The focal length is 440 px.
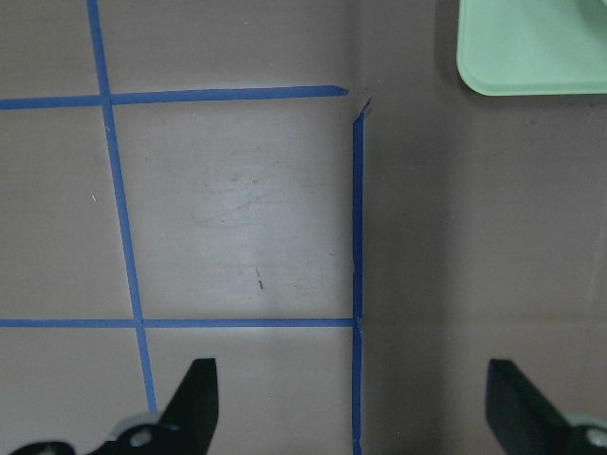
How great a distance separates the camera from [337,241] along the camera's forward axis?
45.0cm

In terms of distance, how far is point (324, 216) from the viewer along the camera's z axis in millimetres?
443

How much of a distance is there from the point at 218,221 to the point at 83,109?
0.551 ft

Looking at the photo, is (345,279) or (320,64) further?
(345,279)

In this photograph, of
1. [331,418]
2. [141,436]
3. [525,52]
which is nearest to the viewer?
[141,436]

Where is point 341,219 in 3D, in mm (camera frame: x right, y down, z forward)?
(36, -10, 444)

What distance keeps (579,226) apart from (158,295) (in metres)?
0.437

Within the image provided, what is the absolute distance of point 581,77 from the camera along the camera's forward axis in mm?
395

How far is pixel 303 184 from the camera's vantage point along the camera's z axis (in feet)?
1.429

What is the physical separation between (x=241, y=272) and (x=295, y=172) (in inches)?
4.78

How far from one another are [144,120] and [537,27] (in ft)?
1.212

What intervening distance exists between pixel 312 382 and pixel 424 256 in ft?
0.625

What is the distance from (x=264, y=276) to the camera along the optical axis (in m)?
0.464

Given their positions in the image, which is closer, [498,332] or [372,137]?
[372,137]

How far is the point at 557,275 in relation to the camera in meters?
0.448

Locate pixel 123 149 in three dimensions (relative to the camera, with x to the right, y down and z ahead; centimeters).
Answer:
(-18.0, -7.9, 43.5)

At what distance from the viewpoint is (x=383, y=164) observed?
427 mm

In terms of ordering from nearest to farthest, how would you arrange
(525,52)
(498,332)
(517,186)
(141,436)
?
(141,436)
(525,52)
(517,186)
(498,332)

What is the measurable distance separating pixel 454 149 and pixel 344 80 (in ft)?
0.405

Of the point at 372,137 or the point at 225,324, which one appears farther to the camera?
the point at 225,324

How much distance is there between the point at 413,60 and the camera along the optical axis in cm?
40.0

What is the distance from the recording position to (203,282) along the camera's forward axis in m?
0.470

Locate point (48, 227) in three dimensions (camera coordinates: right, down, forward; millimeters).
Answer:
(-270, -1, 461)
